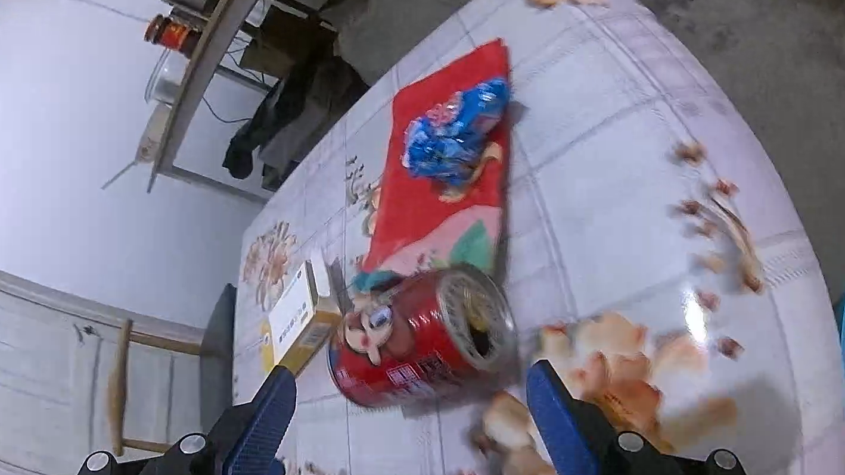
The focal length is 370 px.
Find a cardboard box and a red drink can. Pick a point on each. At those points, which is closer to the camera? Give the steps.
Cardboard box: pixel (304, 314), depth ~ 31.9 cm
Red drink can: pixel (440, 330), depth ~ 15.8 cm
Compare the depths: 15.8 < 31.9
Closer to the camera: red drink can
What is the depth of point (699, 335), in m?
0.119
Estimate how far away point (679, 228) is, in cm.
13.6
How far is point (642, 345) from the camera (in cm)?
13.9
